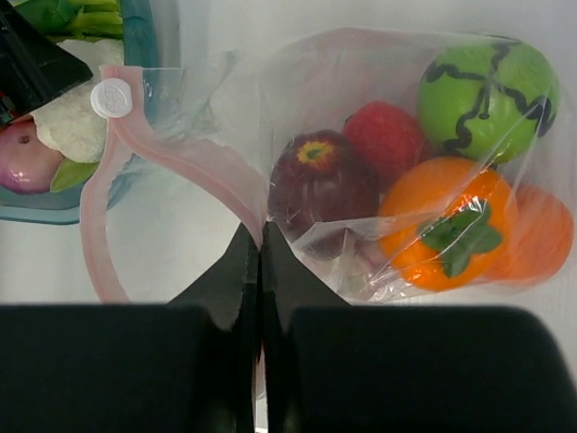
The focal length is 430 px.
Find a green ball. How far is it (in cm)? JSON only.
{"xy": [490, 96], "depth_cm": 28.1}
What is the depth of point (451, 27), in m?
0.35
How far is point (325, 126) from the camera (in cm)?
36.2
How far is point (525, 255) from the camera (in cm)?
28.8
